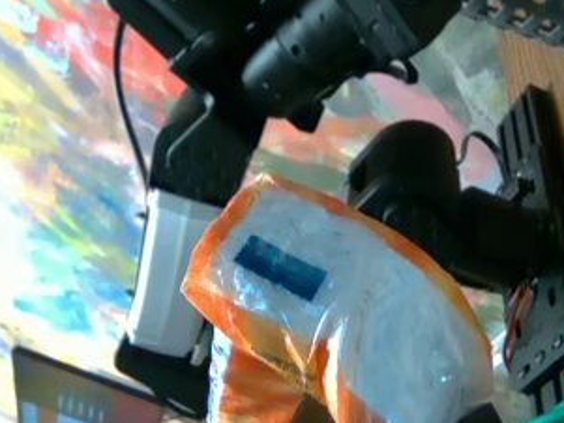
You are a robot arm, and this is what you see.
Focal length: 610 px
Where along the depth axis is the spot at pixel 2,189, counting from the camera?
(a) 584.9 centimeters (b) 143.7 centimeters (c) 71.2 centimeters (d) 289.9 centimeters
(b)
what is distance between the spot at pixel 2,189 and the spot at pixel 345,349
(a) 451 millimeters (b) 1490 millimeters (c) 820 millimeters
(b)
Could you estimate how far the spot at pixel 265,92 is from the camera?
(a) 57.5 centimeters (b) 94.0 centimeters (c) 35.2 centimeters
(c)
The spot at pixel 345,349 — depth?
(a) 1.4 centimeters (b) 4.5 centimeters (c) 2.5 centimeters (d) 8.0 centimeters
(d)
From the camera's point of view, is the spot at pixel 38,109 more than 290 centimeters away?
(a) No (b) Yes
(a)
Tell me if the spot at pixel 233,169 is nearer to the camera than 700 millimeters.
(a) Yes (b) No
(a)
